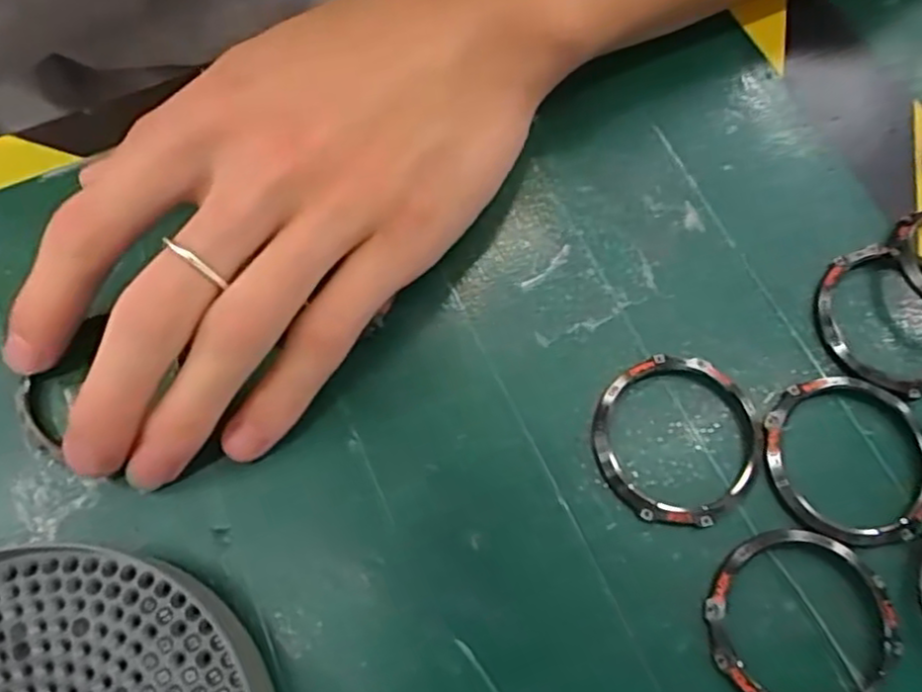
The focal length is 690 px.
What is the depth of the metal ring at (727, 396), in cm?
19.5
